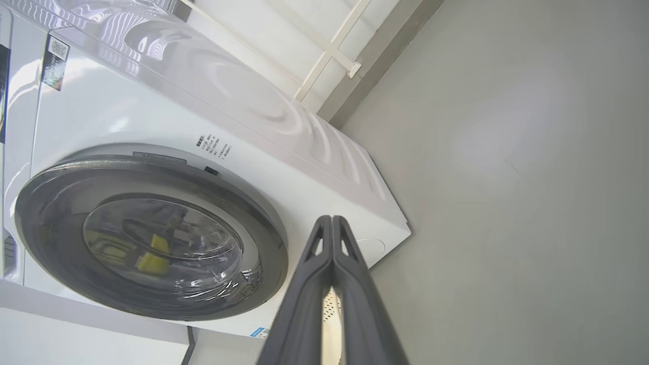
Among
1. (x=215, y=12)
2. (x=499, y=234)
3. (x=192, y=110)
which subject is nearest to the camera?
(x=192, y=110)

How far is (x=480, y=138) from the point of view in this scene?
49.9 cm

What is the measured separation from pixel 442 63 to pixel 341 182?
528mm

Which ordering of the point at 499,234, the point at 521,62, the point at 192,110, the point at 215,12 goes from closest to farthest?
the point at 192,110 → the point at 499,234 → the point at 521,62 → the point at 215,12

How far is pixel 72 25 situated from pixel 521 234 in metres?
0.675

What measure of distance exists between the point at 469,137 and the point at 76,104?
25.99 inches

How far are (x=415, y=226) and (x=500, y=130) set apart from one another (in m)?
0.254

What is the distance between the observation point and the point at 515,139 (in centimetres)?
43.6

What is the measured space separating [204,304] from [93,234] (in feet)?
0.838

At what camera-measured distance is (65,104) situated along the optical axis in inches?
11.56

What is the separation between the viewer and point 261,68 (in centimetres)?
99.1

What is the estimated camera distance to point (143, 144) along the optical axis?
13.17 inches

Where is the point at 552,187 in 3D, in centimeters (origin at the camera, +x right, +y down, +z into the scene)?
(33.9, 0.9, 35.7)

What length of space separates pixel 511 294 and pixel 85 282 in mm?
724

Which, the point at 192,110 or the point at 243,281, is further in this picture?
the point at 243,281

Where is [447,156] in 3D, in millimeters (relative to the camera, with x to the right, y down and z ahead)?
(277, -56, 552)

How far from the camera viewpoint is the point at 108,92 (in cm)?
29.3

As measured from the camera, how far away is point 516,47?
0.512 m

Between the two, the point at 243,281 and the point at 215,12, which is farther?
the point at 215,12

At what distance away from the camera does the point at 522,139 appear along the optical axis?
1.396 ft

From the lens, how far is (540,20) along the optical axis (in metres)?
0.490

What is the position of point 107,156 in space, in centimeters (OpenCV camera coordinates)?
(-27.2, -3.2, 30.3)

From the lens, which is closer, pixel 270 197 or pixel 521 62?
pixel 270 197
